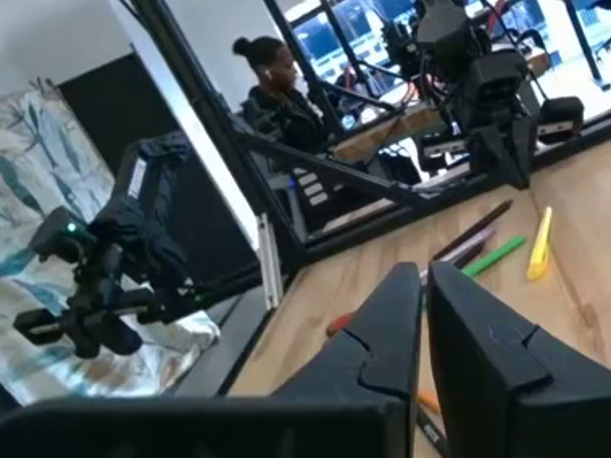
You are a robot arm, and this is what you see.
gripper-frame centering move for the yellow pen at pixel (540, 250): right by 14.6 centimetres, then down by 17.2 centimetres
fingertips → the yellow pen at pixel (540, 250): 43.9 centimetres
